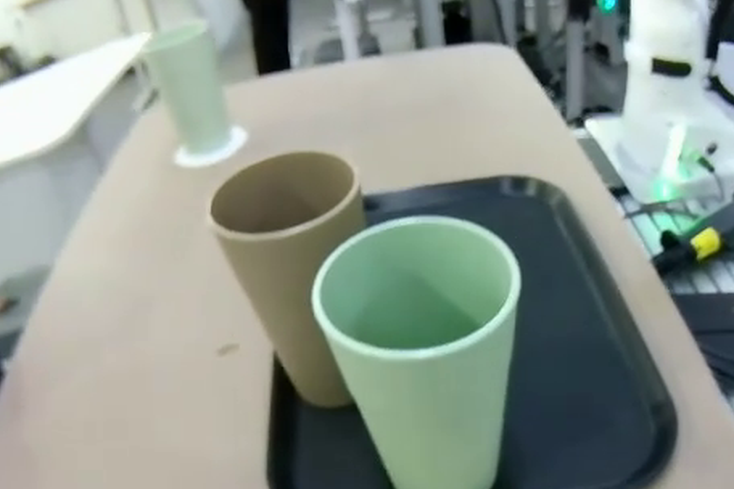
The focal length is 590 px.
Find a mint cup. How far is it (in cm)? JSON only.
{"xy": [428, 365], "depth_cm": 21.7}
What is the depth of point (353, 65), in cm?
83.4
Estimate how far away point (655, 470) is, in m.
0.33
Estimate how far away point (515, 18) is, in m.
2.34
